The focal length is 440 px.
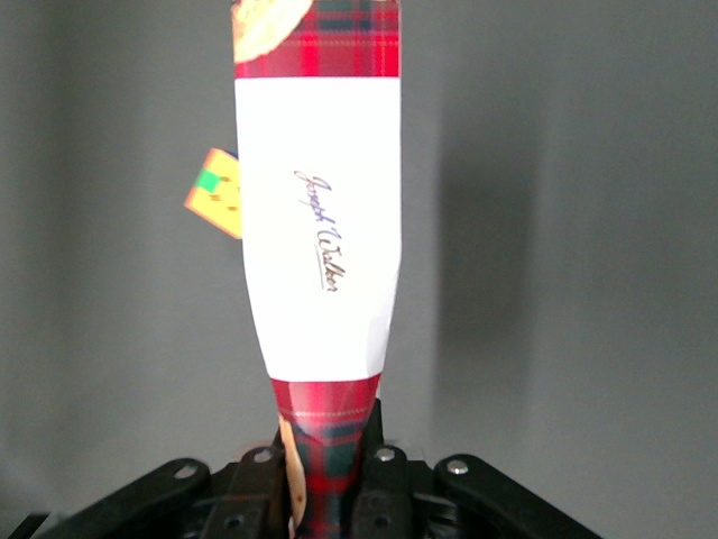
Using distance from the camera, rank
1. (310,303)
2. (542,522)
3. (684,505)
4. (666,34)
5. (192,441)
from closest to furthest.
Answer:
(542,522), (310,303), (666,34), (684,505), (192,441)

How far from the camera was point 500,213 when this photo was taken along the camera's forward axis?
36.6 cm

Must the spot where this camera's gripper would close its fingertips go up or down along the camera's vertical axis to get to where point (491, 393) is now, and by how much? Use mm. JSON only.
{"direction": "down", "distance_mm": 54}

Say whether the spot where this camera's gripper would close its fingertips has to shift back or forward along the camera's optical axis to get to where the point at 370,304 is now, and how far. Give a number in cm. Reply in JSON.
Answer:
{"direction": "back", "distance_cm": 4.4}

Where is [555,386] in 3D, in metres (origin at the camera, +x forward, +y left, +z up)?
(0.380, -0.170, -0.098)

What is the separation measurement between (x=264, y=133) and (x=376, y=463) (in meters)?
0.088

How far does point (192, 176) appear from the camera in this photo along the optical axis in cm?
41.0

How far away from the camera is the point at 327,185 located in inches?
4.39

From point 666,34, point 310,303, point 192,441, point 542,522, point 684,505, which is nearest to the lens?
point 542,522

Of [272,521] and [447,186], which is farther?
[447,186]

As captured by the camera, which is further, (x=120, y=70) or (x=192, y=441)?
(x=192, y=441)

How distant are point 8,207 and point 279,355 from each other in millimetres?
491

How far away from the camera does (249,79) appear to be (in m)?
0.107

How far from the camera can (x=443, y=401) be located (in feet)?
1.312

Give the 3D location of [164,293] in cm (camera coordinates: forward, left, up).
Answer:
(43.5, 19.8, -1.8)

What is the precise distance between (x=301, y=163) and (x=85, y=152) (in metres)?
0.420

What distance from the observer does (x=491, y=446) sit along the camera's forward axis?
39.8cm

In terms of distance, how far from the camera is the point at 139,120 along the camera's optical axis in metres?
0.412

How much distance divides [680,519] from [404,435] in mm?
248

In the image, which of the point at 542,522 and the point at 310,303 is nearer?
the point at 542,522

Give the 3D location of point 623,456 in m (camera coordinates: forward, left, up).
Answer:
(0.379, -0.229, -0.159)

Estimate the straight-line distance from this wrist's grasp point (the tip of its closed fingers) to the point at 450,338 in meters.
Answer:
0.244

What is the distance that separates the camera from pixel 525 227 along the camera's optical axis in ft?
1.194

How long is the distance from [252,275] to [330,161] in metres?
0.036

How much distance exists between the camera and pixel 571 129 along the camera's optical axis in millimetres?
347

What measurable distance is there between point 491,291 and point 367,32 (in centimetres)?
30.2

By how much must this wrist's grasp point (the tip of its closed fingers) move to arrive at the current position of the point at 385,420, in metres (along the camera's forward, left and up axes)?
(0.249, -0.034, -0.085)
